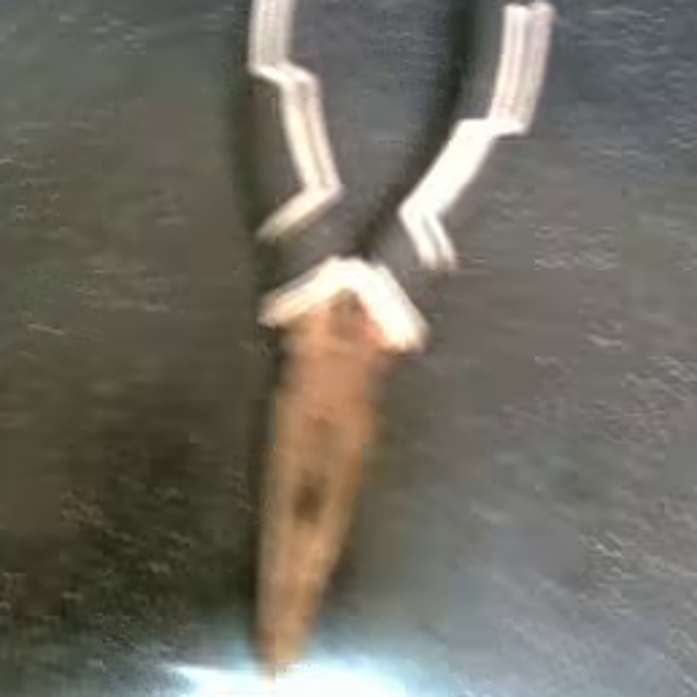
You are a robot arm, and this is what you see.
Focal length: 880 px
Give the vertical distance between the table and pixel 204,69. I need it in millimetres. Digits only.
0
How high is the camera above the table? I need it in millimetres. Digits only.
175
